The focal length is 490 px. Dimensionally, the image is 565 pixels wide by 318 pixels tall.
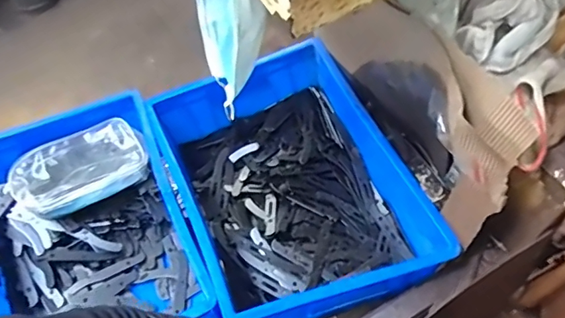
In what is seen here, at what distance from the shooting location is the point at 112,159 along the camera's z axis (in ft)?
2.452

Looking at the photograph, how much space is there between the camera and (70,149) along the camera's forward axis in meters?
0.775

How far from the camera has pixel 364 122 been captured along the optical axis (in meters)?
0.715

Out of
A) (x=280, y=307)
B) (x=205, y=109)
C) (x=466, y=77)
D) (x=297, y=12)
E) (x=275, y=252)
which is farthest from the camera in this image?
(x=205, y=109)

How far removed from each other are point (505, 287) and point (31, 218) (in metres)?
0.655

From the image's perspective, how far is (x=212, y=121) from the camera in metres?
0.837

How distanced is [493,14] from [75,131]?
1.972 feet

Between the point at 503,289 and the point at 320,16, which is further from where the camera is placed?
the point at 503,289

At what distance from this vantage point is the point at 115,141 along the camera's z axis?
0.768 m

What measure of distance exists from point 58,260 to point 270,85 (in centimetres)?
42.5

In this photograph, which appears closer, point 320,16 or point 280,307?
point 320,16

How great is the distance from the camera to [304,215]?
0.742 meters

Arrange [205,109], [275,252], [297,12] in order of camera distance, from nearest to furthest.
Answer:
1. [297,12]
2. [275,252]
3. [205,109]

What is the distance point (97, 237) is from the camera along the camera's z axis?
74.7cm

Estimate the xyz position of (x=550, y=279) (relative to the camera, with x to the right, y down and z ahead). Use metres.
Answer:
(0.291, 0.131, 0.524)

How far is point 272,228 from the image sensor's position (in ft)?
2.382

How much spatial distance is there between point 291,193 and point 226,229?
0.373ft

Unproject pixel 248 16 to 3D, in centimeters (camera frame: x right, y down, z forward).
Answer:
(-3.3, -13.8, 48.8)

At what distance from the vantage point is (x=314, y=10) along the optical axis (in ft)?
1.397

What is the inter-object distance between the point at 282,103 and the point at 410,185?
297 millimetres

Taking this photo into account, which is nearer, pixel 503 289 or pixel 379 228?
pixel 503 289

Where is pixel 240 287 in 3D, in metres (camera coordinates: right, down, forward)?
(-0.059, 0.180, 0.682)

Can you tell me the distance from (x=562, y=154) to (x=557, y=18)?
0.466 ft
